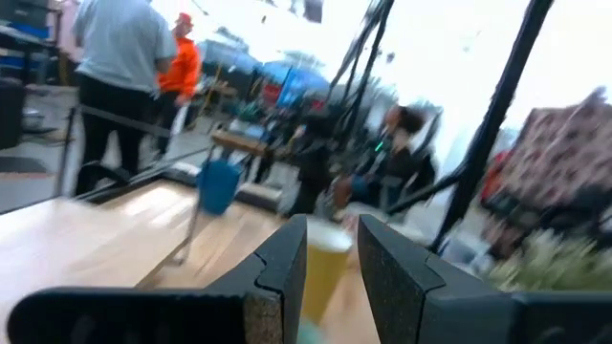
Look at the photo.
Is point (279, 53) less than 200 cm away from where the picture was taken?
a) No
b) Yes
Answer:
a
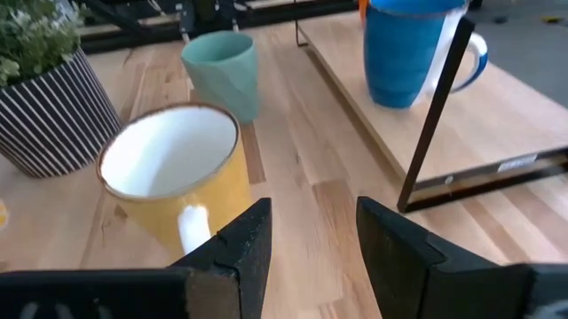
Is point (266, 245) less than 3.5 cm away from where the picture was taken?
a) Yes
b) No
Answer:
b
